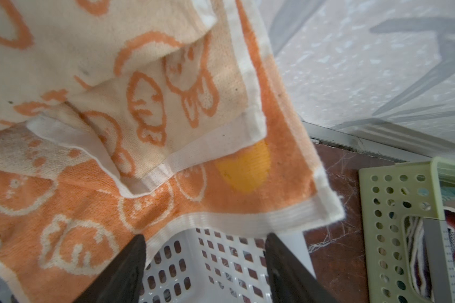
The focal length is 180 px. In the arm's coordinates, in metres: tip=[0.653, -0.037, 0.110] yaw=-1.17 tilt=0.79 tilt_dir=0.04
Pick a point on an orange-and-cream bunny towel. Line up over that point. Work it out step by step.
Orange-and-cream bunny towel: pixel (125, 124)
Going straight down, the gripper lands at: (177, 225)
Offset right in the picture ≈ -0.049 m
Offset up in the picture ≈ 0.077 m
Picture right, in the arm's axes = (cos(yaw), sin(yaw)) = (cos(-1.17), sin(-1.17)) = (0.390, -0.921)
Picture up, in the arm's axes = (-sin(yaw), cos(yaw)) = (0.921, 0.390)
Move = offset right × picture right + offset up × picture up = -0.049 × (0.390, -0.921) + 0.077 × (0.921, 0.390) = (0.052, 0.075) m
New position = tip + move = (0.653, -0.037) + (0.052, 0.075) = (0.705, 0.038) m
Length of the move = √(0.052² + 0.075²) = 0.091 m
Lined up to begin with (within 0.02 m)? 0.091 ≥ 0.02, so no
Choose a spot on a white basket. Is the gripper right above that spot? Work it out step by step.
White basket: pixel (207, 265)
Going straight down, the gripper lands at: (177, 225)
Offset right in the picture ≈ 0.024 m
Offset up in the picture ≈ -0.029 m
Picture right, in the arm's axes = (cos(yaw), sin(yaw)) = (cos(-1.17), sin(-1.17)) = (0.390, -0.921)
Picture up, in the arm's axes = (-sin(yaw), cos(yaw)) = (0.921, 0.390)
Move = offset right × picture right + offset up × picture up = 0.024 × (0.390, -0.921) + (-0.029) × (0.921, 0.390) = (-0.017, -0.033) m
New position = tip + move = (0.653, -0.037) + (-0.017, -0.033) = (0.636, -0.070) m
Length of the move = √((-0.017)² + (-0.033)²) = 0.037 m
Lined up (within 0.02 m)? 0.037 ≥ 0.02, so no
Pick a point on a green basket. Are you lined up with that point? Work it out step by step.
Green basket: pixel (400, 188)
Going straight down, the gripper lands at: (177, 225)
Offset right in the picture ≈ 0.265 m
Offset up in the picture ≈ 0.028 m
Picture right, in the arm's axes = (cos(yaw), sin(yaw)) = (cos(-1.17), sin(-1.17)) = (0.390, -0.921)
Picture up, in the arm's axes = (-sin(yaw), cos(yaw)) = (0.921, 0.390)
Move = offset right × picture right + offset up × picture up = 0.265 × (0.390, -0.921) + 0.028 × (0.921, 0.390) = (0.129, -0.233) m
New position = tip + move = (0.653, -0.037) + (0.129, -0.233) = (0.782, -0.270) m
Length of the move = √(0.129² + (-0.233)²) = 0.266 m
Lined up (within 0.02 m)? 0.266 ≥ 0.02, so no
